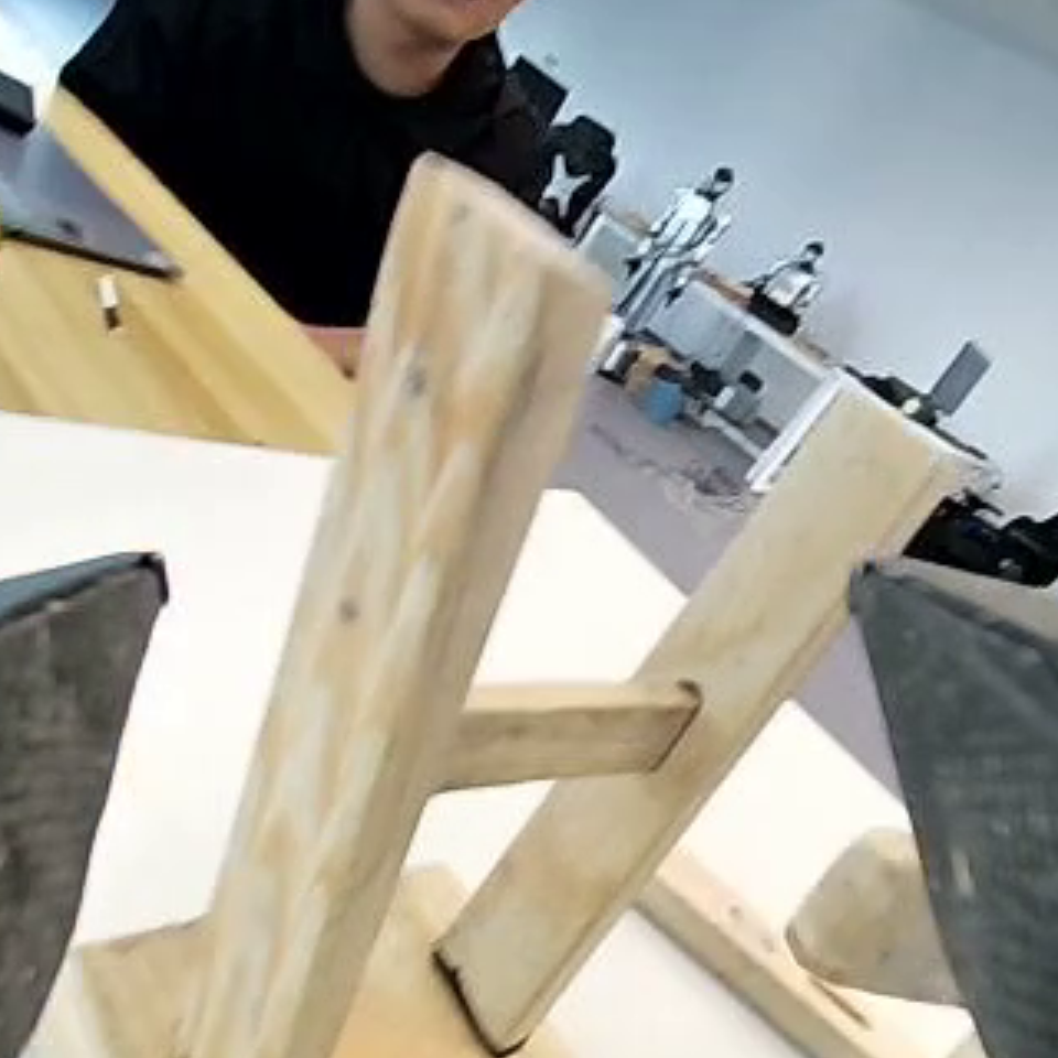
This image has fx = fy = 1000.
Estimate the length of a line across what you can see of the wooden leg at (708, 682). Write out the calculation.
Actual size ≈ 21.1 cm
Edge pixels: (466, 997), (908, 423)
Apparent size = √((908 - 466)² + (997 - 423)²) = 724 px
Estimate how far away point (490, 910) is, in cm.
30.2
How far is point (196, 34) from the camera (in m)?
1.027
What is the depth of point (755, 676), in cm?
26.2
